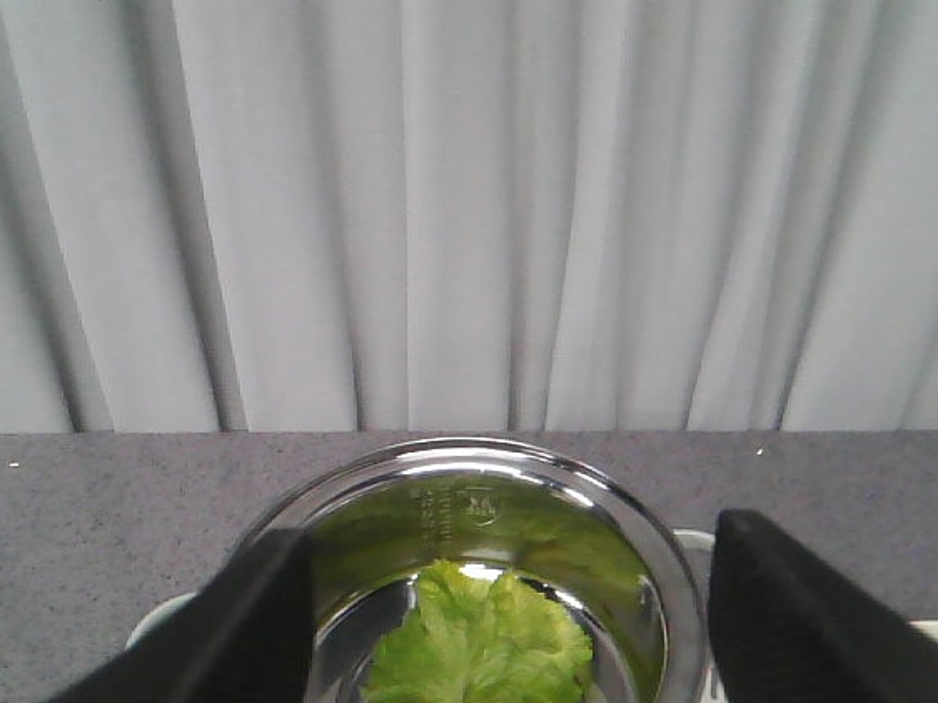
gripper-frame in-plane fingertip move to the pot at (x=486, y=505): left 0.006 metres and down 0.189 metres
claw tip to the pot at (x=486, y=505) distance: 0.381 metres
